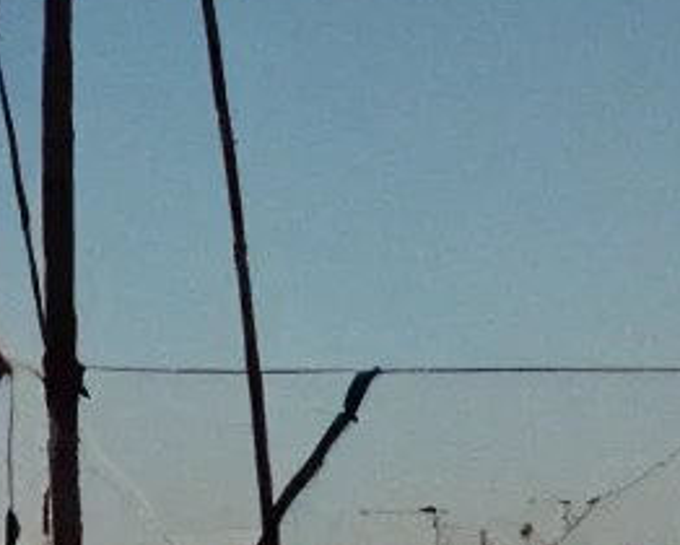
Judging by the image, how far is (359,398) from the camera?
4501 mm

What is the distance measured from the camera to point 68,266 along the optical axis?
398 centimetres

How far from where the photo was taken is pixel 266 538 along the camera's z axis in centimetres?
429

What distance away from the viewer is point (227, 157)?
433 cm

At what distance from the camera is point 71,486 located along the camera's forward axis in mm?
3925

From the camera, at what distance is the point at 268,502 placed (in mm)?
4339
